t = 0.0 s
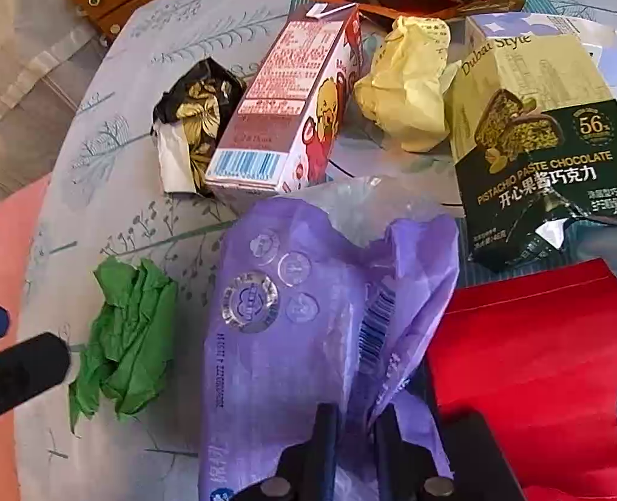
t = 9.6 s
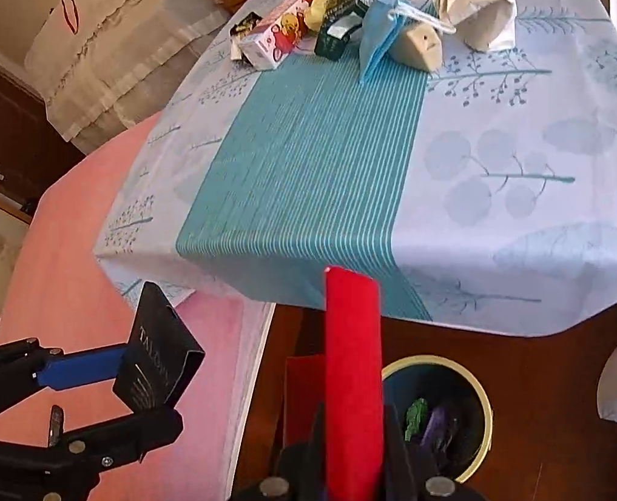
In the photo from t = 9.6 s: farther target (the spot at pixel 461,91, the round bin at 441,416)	The round bin at 441,416.
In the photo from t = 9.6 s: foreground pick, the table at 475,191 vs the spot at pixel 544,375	The table at 475,191.
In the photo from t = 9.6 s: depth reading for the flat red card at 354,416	3 inches.
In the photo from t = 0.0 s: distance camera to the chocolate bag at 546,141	5 inches.
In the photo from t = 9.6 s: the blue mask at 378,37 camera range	11 inches.
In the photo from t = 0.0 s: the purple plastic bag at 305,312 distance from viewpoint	5 inches.
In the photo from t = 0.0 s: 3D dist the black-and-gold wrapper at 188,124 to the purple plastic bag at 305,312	5 inches.
